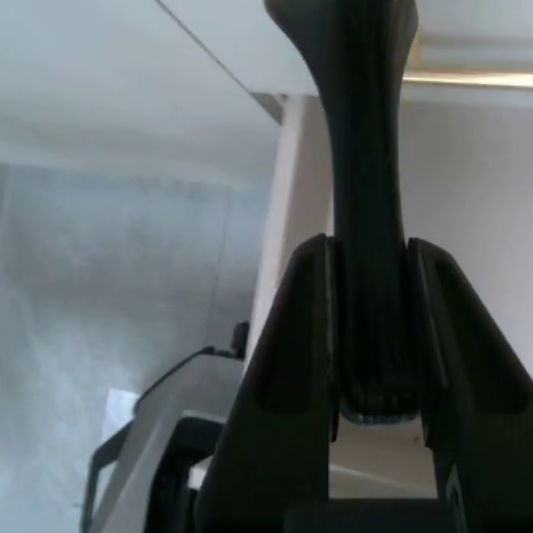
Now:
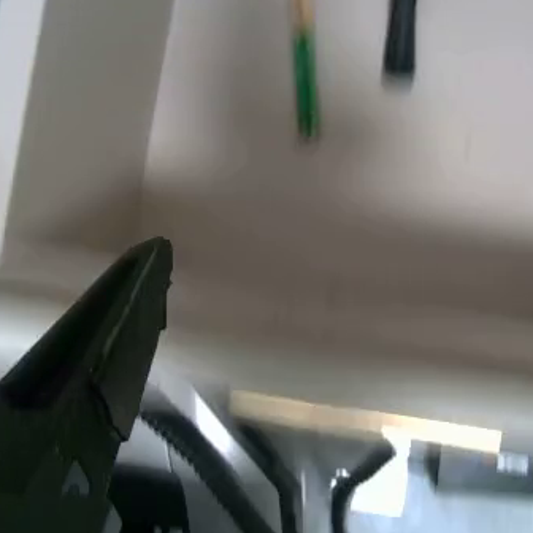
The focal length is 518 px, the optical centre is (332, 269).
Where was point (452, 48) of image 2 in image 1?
[499, 285]
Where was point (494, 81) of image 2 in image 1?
[528, 307]
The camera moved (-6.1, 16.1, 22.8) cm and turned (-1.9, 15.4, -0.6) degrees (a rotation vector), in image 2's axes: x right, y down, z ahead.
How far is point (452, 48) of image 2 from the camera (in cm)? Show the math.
Same point in image 1: (499, 285)
Lens distortion: small
Without the rotation = (499, 285) rotated by (1.9, -15.4, 0.6) degrees = (354, 268)
Disparity in y = 268 - 48 = 220 px
Pixels from centre = 268 - 269 = -1 px
Depth = (focal length * move down - pixels from centre * move ahead) / disparity = (518 * 16.1 - (-1) * 22.8) / 220 = (8339.8 - (-22.8)) / 220 = 8362.6 / 220 = 38.0 cm
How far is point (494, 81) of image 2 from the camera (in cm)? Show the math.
Same point in image 1: (528, 307)
Lens distortion: small
Without the rotation = (528, 307) rotated by (1.9, -15.4, 0.6) degrees = (380, 289)
Disparity in y = 289 - 81 = 208 px
Pixels from centre = 289 - 269 = 20 px
Depth = (focal length * move down - pixels from centre * move ahead) / disparity = (518 * 16.1 - 20 * 22.8) / 208 = (8339.8 - 456) / 208 = 7883.8 / 208 = 37.9 cm
